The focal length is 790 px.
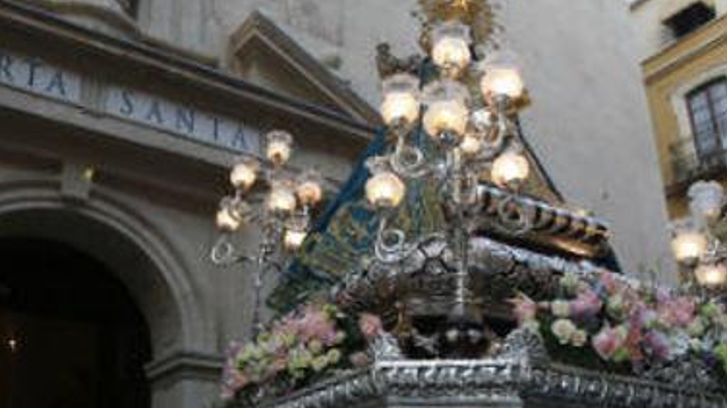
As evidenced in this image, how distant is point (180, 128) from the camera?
830cm

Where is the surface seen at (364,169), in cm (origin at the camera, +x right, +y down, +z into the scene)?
(1, -23, 572)

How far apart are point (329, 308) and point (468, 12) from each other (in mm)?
2918

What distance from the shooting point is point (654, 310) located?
412 cm

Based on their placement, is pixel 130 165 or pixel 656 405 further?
pixel 130 165

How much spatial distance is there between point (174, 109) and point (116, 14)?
1139mm

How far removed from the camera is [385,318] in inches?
175

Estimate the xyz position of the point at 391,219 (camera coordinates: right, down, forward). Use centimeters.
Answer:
(18, 12, 522)

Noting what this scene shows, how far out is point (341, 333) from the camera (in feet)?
14.0

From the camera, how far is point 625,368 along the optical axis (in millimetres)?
3796

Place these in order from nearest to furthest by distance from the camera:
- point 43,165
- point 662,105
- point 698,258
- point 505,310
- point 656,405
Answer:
point 656,405, point 505,310, point 698,258, point 43,165, point 662,105

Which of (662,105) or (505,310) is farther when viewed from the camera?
(662,105)

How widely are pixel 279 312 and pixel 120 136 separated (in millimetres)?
2930

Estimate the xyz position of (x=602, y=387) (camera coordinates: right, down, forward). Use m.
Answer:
(1.06, 0.82, 3.43)

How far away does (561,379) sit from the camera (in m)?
3.30

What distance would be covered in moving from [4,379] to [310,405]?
9.91 m

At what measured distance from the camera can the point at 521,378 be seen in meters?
3.19

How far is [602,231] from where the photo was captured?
17.5ft

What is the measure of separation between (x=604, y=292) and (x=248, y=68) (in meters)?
6.46

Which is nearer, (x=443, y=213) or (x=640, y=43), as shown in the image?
(x=443, y=213)

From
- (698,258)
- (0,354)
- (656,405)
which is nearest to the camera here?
(656,405)

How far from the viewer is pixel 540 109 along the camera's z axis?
13246 mm

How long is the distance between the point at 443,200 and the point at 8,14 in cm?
520
